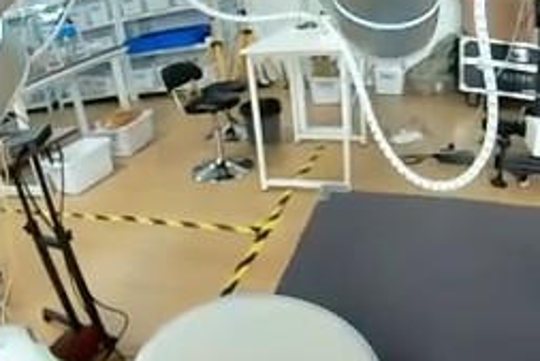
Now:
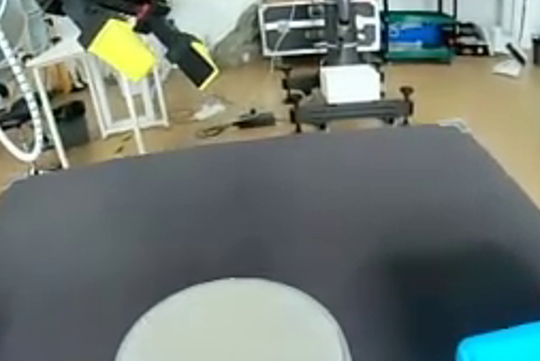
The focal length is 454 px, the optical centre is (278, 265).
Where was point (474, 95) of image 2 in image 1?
out of view
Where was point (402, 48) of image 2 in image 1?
out of view
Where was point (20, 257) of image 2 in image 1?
[408, 307]
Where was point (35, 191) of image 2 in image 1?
[378, 216]
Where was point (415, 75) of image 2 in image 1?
out of view
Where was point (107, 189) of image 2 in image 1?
[481, 240]
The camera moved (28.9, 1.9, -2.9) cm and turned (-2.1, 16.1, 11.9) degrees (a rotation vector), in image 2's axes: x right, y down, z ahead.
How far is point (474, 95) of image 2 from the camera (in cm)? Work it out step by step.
In image 1: out of view, so can't triangulate
Estimated depth ≈ 267.9 cm
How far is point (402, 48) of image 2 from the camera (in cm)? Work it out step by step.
In image 1: out of view, so can't triangulate
Estimated depth ≈ 332.9 cm
